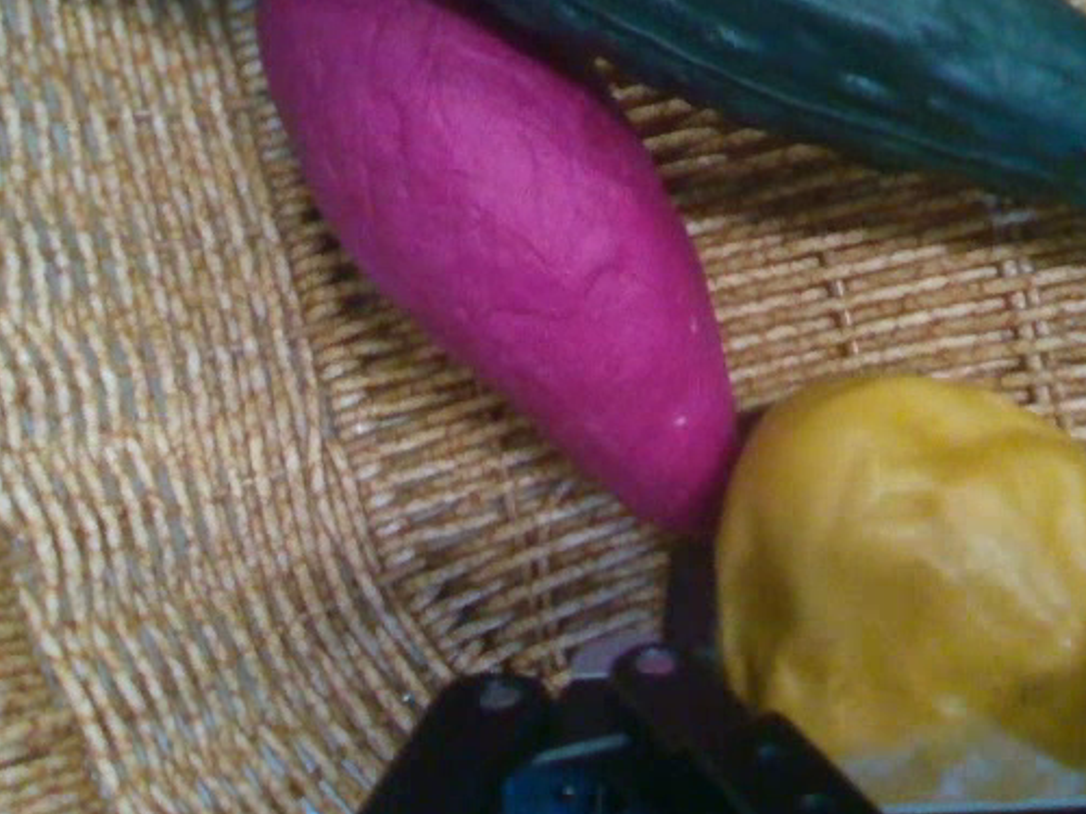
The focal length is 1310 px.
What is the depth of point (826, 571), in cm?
16.0
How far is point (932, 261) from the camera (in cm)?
21.2
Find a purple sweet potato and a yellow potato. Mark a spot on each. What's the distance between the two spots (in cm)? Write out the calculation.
Purple sweet potato: at (491, 215), depth ≈ 16.9 cm
Yellow potato: at (915, 584), depth ≈ 15.5 cm
Difference across the image ≈ 6.9 cm
Depth difference = 16.9 - 15.5 = 1.4 cm
Straight-line distance = √(difference across the image² + depth difference²) = √(6.9² + 1.4²) = 7.0 cm
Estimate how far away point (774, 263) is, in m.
0.21
